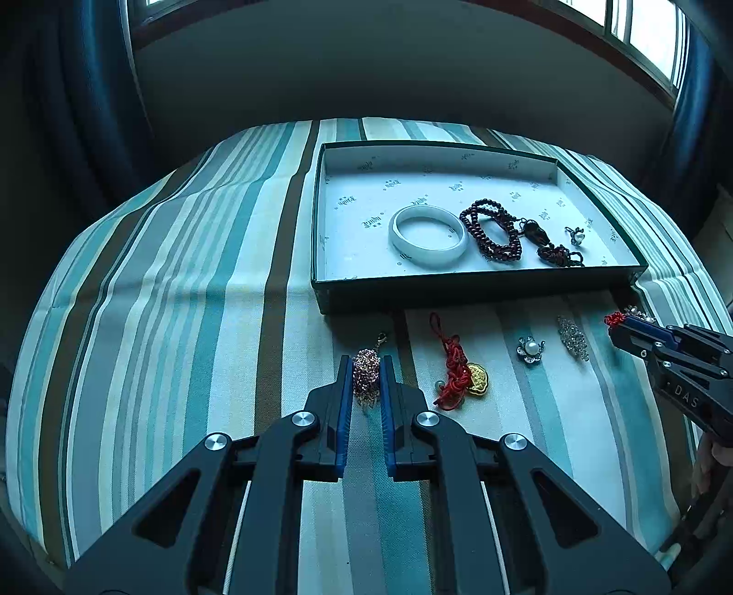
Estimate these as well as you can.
lens-to-pixel (452, 251) distance: 214mm.
range offset pixel (396, 83) behind the striped tabletop located at (183, 275): 377mm.
the open box located at (477, 286) → the striped tabletop located at (183, 275) length: 237mm.
pixel (182, 352) camera distance: 169mm.
range to the pink beaded charm located at (365, 372): 123mm.
3D dist the pink beaded charm located at (365, 372) to pixel (222, 223): 226mm.
depth order the open box located at (477, 286) vs pixel (379, 151) - farther: Pixel (379, 151).
